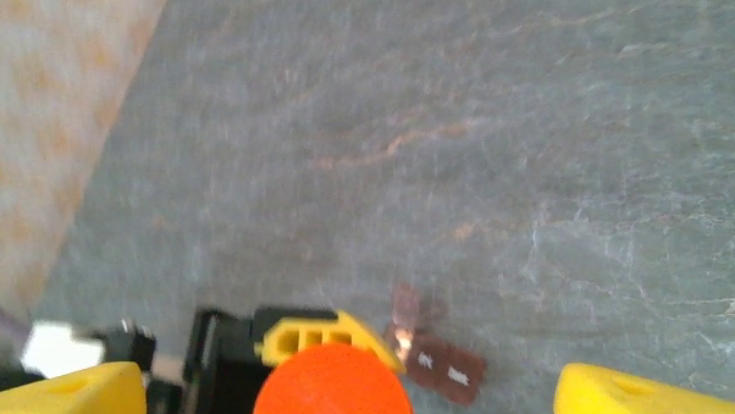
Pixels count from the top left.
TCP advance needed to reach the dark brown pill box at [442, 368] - 213 mm.
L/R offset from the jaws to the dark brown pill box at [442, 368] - 73 mm right.
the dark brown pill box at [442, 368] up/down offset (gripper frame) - 207 mm down.
